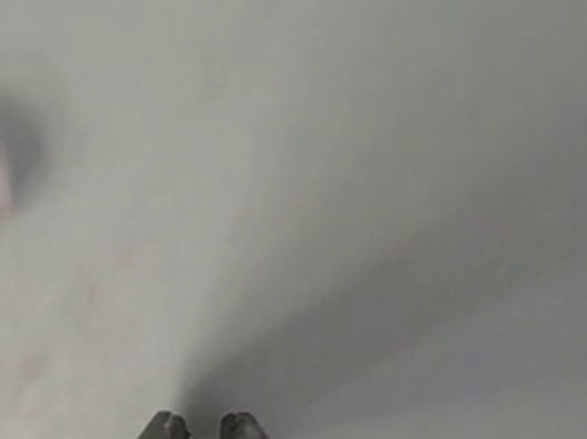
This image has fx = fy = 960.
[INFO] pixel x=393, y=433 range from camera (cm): 15
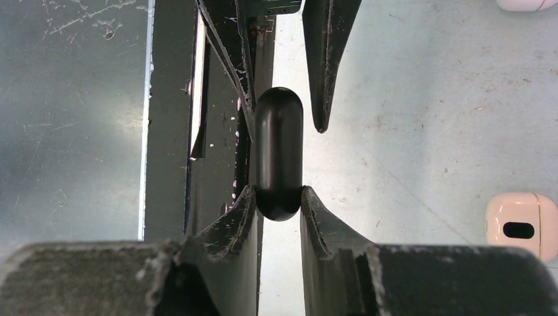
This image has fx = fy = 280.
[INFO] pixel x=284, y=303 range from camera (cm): 29
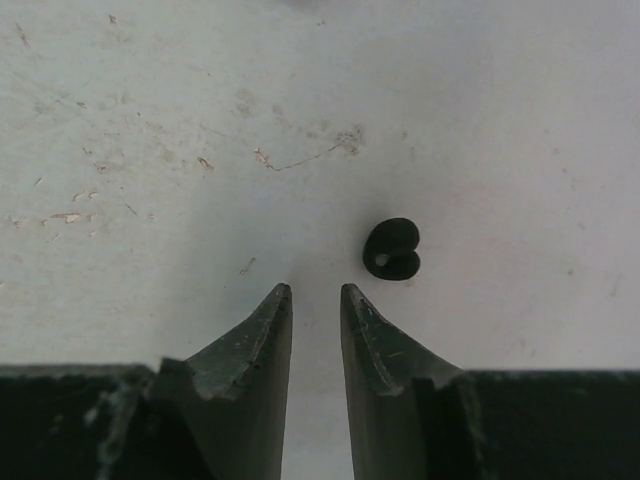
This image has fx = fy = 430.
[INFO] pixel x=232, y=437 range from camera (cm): 6
